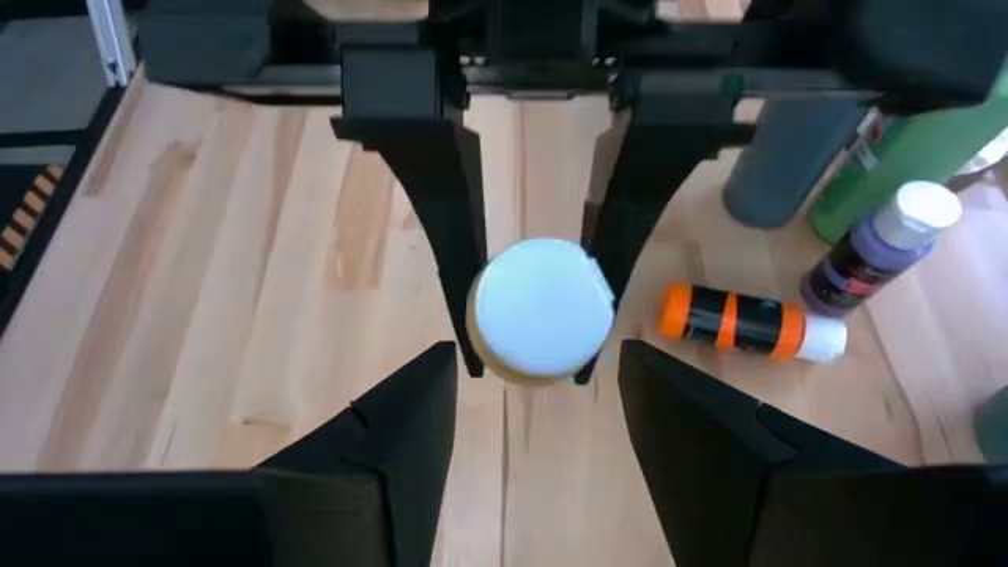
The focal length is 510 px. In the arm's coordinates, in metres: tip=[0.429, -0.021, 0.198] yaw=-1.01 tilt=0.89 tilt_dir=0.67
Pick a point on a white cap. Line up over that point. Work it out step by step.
White cap: pixel (544, 307)
Spot straight below the gripper: (550, 366)
Gap right in the picture ≈ 0.000 m
Gap up in the picture ≈ 0.005 m
Picture right, in the arm's axes = (cos(yaw), sin(yaw)) = (cos(-1.01), sin(-1.01)) = (0.532, -0.847)
Picture up, in the arm's axes = (-sin(yaw), cos(yaw)) = (0.847, 0.532)
Move = gap right · picture right + gap up · picture up = 0.000 · (0.532, -0.847) + 0.005 · (0.847, 0.532) = (0.004, 0.003) m
Goal = tip + move = (0.429, -0.021) + (0.004, 0.003) = (0.433, -0.018) m
Length of the move = √(0.004² + 0.003²) = 0.005 m
Lined up already (within 0.02 m)? 0.005 < 0.02, so yes
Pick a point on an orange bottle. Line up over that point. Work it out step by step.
Orange bottle: pixel (741, 318)
Spot straight below the gripper: (550, 366)
Gap right in the picture ≈ 0.101 m
Gap up in the picture ≈ 0.086 m
Picture right, in the arm's axes = (cos(yaw), sin(yaw)) = (cos(-1.01), sin(-1.01)) = (0.532, -0.847)
Picture up, in the arm's axes = (-sin(yaw), cos(yaw)) = (0.847, 0.532)
Move = gap right · picture right + gap up · picture up = 0.101 · (0.532, -0.847) + 0.086 · (0.847, 0.532) = (0.127, -0.040) m
Goal = tip + move = (0.429, -0.021) + (0.127, -0.040) = (0.556, -0.061) m
Length of the move = √(0.127² + (-0.040)²) = 0.133 m
Lined up already (within 0.02 m)? 0.133 ≥ 0.02, so no
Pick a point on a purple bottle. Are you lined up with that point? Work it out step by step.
Purple bottle: pixel (873, 252)
Spot straight below the gripper: (550, 366)
Gap right in the picture ≈ 0.161 m
Gap up in the picture ≈ 0.103 m
Picture right, in the arm's axes = (cos(yaw), sin(yaw)) = (cos(-1.01), sin(-1.01)) = (0.532, -0.847)
Picture up, in the arm's axes = (-sin(yaw), cos(yaw)) = (0.847, 0.532)
Move = gap right · picture right + gap up · picture up = 0.161 · (0.532, -0.847) + 0.103 · (0.847, 0.532) = (0.173, -0.082) m
Goal = tip + move = (0.429, -0.021) + (0.173, -0.082) = (0.602, -0.103) m
Length of the move = √(0.173² + (-0.082)²) = 0.191 m
Lined up (within 0.02 m)? 0.191 ≥ 0.02, so no
